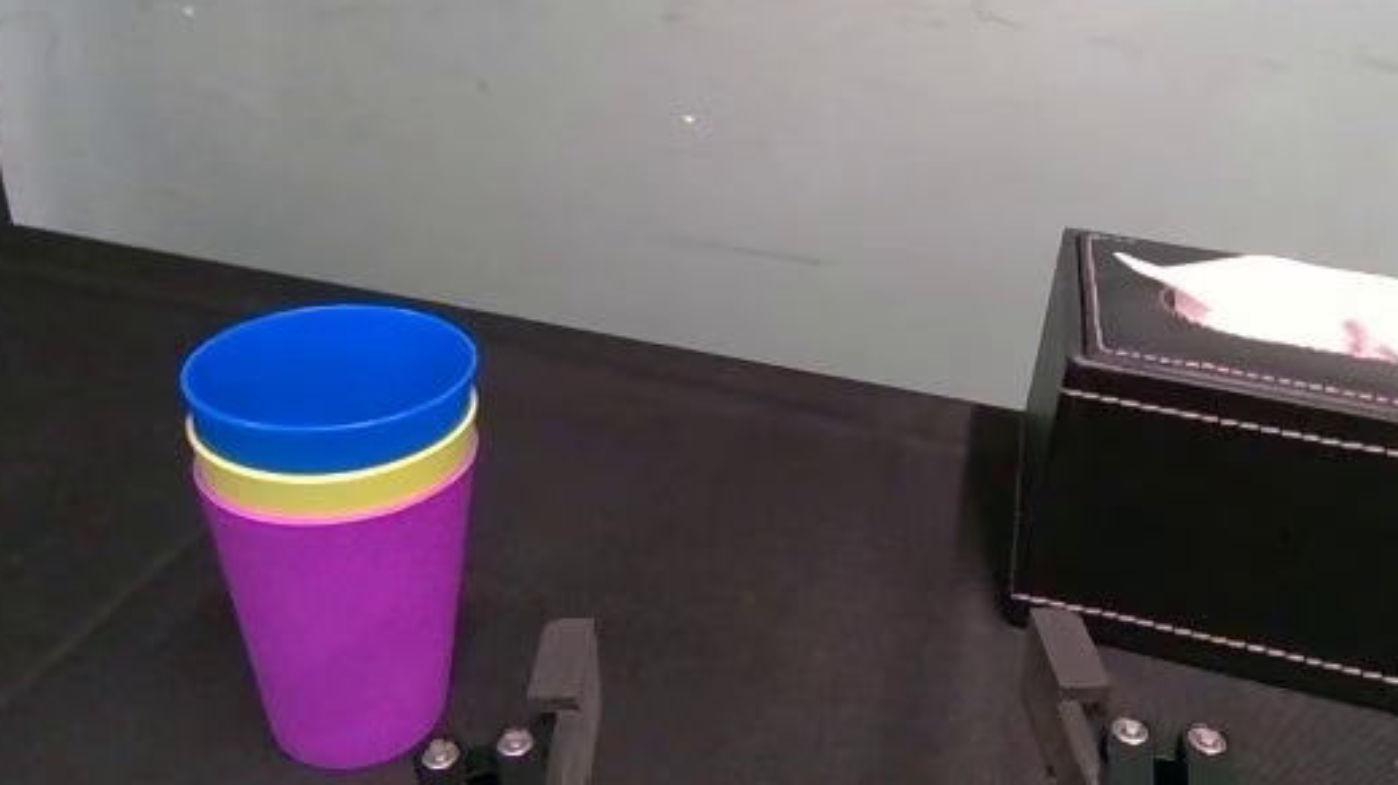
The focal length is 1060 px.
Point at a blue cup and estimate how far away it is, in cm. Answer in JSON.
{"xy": [329, 383], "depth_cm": 27.0}
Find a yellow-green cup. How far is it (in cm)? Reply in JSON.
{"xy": [329, 485], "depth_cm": 22.0}
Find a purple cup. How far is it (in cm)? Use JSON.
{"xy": [345, 627], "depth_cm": 23.8}
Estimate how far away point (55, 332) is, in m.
0.461
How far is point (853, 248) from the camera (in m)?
0.734
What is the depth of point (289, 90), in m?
0.805
